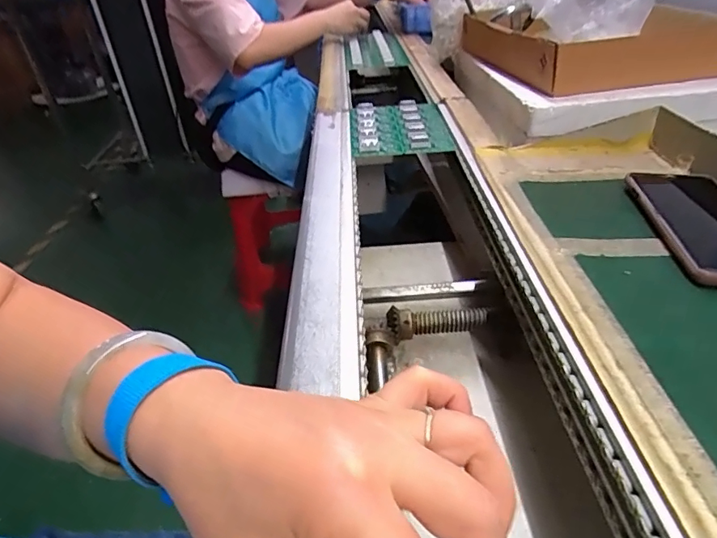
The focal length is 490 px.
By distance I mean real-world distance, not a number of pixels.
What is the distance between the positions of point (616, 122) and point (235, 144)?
1070 millimetres

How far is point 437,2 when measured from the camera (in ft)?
3.406

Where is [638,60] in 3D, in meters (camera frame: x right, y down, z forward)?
(0.324, -0.241, 0.571)

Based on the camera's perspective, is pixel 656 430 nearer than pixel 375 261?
Yes

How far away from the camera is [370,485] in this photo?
0.503ft

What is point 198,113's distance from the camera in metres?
1.429

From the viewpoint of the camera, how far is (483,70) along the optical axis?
30.40 inches

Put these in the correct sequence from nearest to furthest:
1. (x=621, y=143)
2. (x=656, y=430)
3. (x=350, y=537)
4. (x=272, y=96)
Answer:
(x=350, y=537) < (x=656, y=430) < (x=621, y=143) < (x=272, y=96)

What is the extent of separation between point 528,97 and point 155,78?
2129 millimetres

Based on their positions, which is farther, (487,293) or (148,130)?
(148,130)

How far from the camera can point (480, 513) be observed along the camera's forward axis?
0.161m

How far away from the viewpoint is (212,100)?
1.400 meters

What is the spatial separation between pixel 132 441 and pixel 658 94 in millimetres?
643

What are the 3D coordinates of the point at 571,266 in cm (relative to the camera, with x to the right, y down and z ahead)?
(15.4, -0.1, 35.6)

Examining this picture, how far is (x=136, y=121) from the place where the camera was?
238.5 centimetres

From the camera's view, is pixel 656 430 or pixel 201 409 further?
pixel 656 430

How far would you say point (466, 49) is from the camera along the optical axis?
3.177 feet

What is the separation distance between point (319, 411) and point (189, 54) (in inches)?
54.35

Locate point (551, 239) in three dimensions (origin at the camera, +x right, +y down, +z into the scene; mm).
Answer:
(153, -23, 392)

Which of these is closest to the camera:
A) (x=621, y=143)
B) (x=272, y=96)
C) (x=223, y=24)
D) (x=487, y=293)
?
(x=487, y=293)

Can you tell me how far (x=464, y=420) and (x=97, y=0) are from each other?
8.698 feet

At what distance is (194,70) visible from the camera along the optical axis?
135.0cm

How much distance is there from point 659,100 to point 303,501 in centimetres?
60.5
